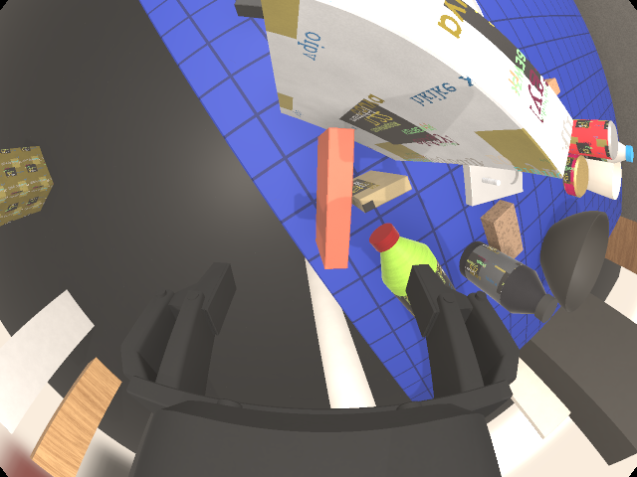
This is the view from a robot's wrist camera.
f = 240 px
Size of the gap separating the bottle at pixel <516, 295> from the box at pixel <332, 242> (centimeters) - 19.1 cm
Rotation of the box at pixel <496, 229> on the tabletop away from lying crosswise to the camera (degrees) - 55 deg
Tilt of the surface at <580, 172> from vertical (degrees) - 88 deg
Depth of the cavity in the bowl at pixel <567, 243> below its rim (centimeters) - 10.4 cm
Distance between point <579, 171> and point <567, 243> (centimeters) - 16.4 cm
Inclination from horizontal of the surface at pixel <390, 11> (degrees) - 0 deg
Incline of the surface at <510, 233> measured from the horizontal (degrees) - 0 deg
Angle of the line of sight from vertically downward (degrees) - 19 deg
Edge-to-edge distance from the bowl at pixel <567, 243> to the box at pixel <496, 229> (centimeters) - 8.2 cm
